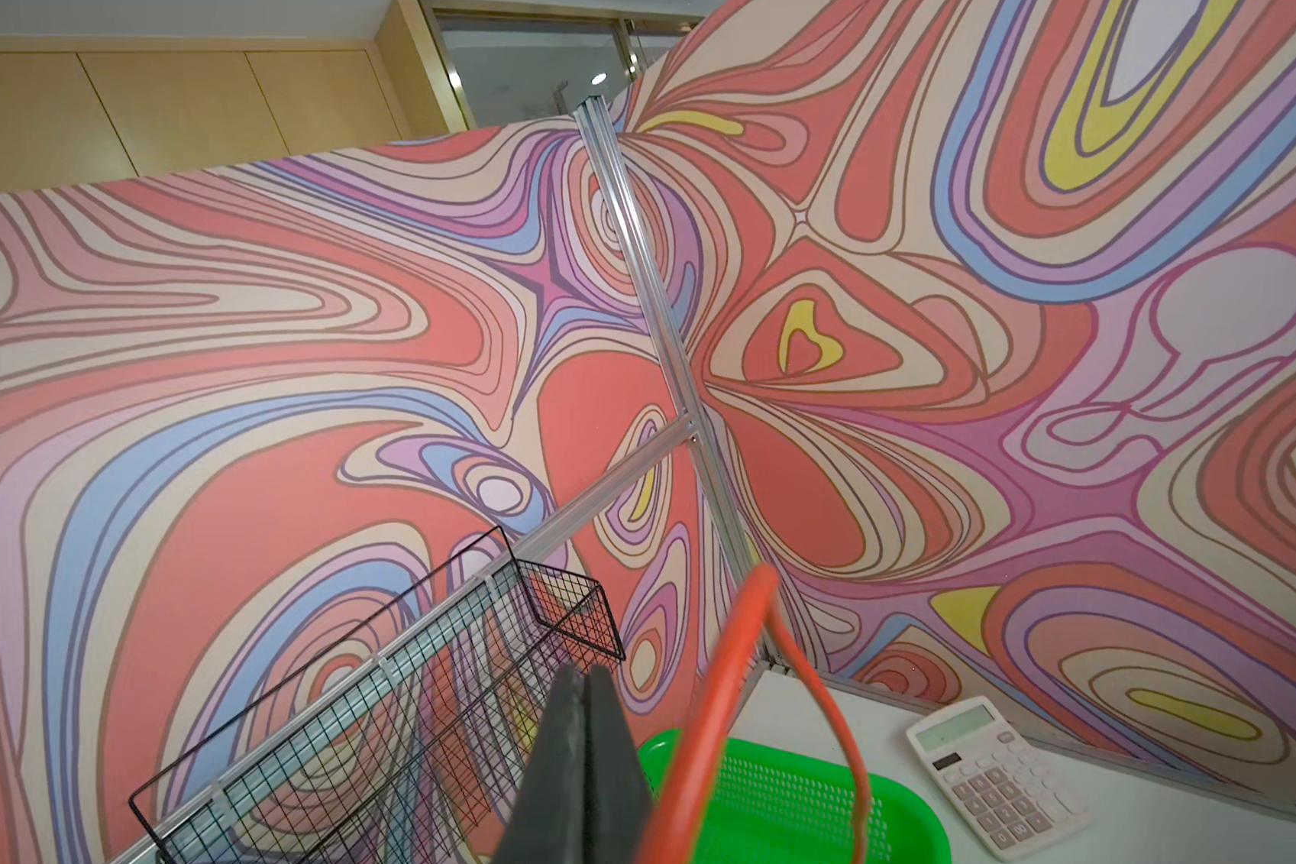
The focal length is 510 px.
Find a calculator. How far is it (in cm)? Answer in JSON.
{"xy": [1009, 794], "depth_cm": 59.1}
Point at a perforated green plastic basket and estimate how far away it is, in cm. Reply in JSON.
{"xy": [775, 823], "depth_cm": 66.3}
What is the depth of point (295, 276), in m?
0.543
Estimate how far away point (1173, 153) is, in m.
0.431
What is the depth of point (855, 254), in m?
0.624
